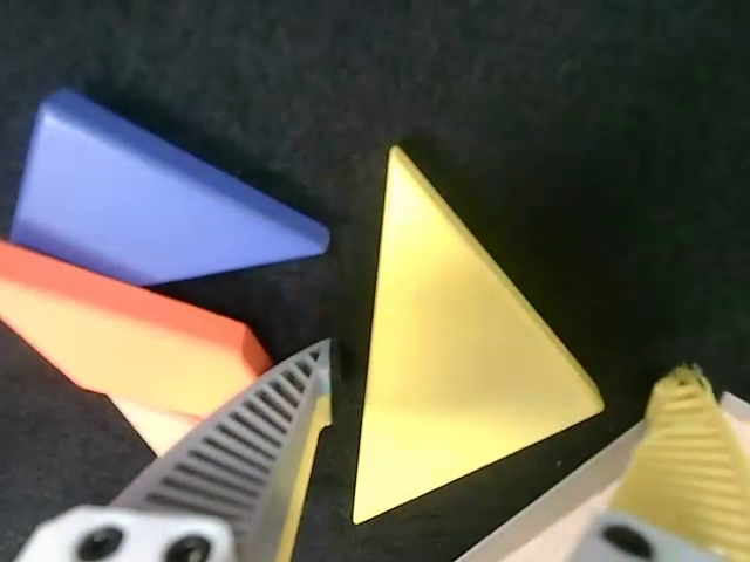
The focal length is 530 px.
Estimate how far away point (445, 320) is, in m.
0.101
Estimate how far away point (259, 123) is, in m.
0.086
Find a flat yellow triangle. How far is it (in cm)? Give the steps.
Location: (451, 350)
Edges: (371, 334), (571, 354)
Span in the image = √((571 − 371)² + (354 − 334)²) = 201 px
Physical span ≈ 3.9 cm
Depth = focal length × physical span / span in the image = 530 × 3.9 / 201 = 10.3 cm
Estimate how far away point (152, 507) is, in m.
0.079
